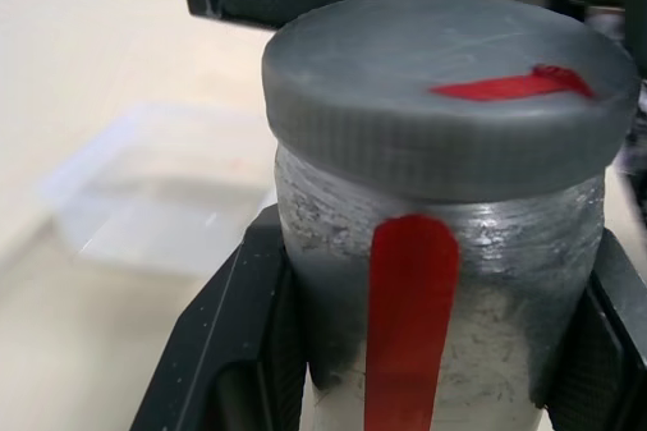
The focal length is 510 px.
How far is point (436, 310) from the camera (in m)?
0.06
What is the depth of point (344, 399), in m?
0.07
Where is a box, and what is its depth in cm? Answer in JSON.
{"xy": [161, 189], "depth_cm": 29.4}
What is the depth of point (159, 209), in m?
0.28
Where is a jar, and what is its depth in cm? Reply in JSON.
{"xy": [436, 358], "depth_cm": 6.3}
